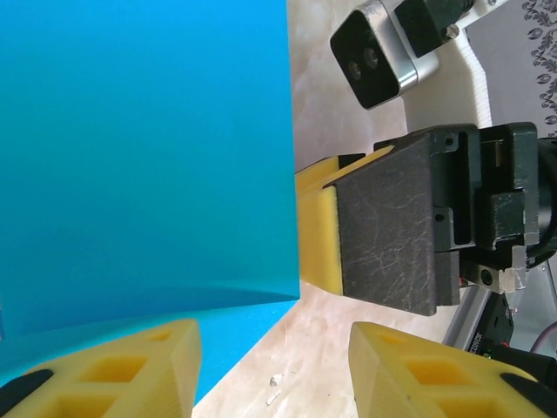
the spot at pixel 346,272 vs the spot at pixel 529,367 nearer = the spot at pixel 346,272
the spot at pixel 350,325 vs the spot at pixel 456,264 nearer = the spot at pixel 456,264
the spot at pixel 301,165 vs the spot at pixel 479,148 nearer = the spot at pixel 479,148
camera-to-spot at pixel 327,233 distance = 107mm
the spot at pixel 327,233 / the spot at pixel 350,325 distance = 156mm
